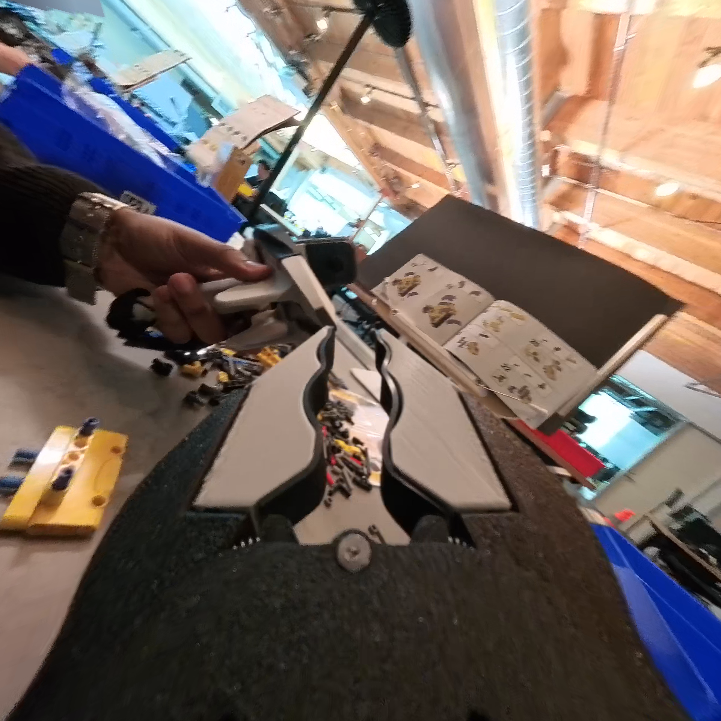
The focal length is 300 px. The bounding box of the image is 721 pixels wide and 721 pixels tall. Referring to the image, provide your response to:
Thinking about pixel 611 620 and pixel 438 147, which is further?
pixel 438 147

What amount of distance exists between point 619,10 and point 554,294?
2.928 m

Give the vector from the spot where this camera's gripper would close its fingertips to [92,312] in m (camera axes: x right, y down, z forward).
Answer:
(-0.227, -0.026, 0.103)

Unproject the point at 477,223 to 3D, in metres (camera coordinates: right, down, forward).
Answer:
(0.230, -0.270, 0.594)

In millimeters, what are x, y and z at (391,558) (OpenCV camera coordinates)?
(5, 34, 51)

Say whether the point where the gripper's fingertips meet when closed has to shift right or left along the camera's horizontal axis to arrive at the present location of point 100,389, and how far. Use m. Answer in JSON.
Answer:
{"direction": "left", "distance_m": 0.172}

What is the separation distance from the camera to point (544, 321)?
0.464 m

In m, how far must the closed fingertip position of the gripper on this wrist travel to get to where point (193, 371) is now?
0.186

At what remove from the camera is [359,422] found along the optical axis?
16.61 inches

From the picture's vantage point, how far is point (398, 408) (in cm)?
9.3

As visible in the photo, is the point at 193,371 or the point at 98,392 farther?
the point at 193,371

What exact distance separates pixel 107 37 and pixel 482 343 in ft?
20.173

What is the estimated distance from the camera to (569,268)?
49.2 centimetres

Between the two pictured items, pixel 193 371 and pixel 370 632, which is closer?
pixel 370 632

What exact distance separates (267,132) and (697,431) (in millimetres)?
7297

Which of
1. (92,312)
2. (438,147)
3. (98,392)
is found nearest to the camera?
(98,392)

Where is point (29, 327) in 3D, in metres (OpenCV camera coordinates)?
(-0.223, -0.022, 0.204)

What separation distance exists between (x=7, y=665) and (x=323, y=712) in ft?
0.441

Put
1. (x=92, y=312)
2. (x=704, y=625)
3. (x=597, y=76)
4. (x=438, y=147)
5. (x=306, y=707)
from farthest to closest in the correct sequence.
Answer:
(x=438, y=147), (x=597, y=76), (x=704, y=625), (x=92, y=312), (x=306, y=707)

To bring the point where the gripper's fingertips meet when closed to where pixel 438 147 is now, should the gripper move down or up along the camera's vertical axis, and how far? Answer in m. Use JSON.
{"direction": "up", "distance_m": 3.158}

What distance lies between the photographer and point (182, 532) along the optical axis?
0.058m

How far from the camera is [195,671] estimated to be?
4.0 cm

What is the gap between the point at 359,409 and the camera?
460 millimetres

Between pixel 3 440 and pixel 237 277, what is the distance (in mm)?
141

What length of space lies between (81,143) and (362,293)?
45.2 cm

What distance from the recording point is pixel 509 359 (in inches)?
17.50

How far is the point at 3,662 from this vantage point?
9.6 cm
